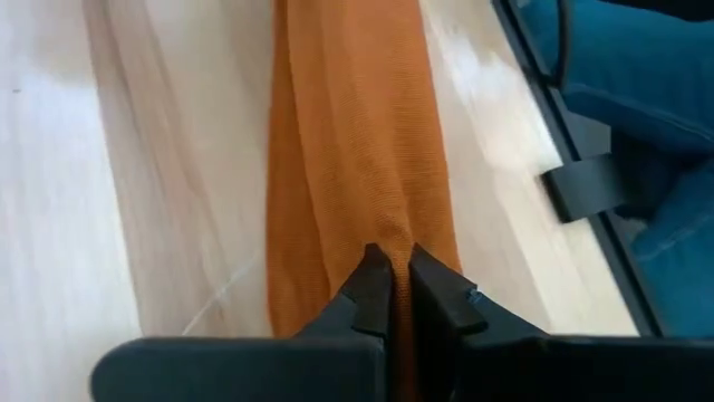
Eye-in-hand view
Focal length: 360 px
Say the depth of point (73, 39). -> 11.8 centimeters
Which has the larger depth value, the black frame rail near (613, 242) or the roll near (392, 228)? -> the black frame rail
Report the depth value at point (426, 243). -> 11.4 centimeters
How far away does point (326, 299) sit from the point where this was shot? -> 11.8 centimeters
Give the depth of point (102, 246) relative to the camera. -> 10.4 centimeters
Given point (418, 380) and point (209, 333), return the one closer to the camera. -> point (418, 380)
